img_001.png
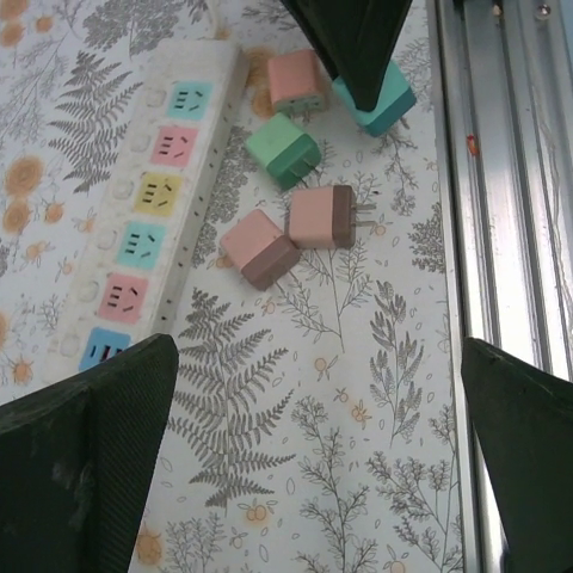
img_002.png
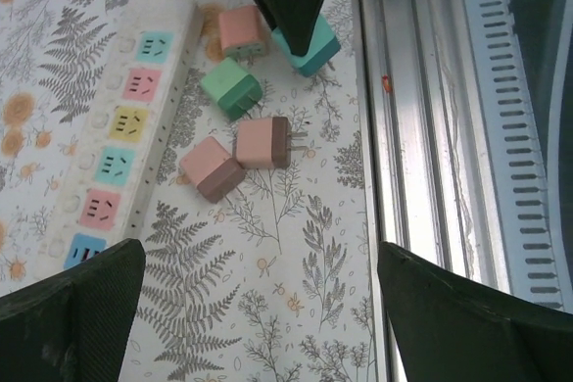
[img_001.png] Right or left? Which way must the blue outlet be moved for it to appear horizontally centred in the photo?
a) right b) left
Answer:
a
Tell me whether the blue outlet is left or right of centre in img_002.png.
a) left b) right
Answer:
a
